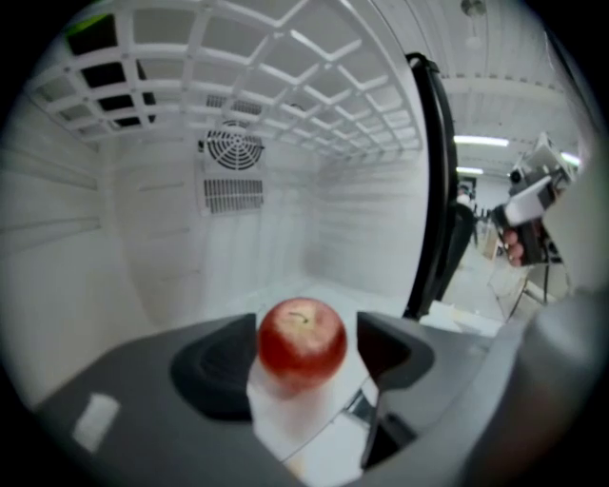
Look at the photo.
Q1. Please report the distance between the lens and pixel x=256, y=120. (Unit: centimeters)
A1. 10.7 centimeters

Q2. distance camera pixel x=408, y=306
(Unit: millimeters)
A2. 218 millimeters

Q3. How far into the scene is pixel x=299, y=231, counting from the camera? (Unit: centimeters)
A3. 28.0 centimeters

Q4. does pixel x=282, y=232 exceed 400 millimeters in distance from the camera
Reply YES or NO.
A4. NO

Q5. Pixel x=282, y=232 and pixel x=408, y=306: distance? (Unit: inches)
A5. 10.6 inches

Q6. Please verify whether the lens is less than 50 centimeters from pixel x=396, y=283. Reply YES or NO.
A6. YES

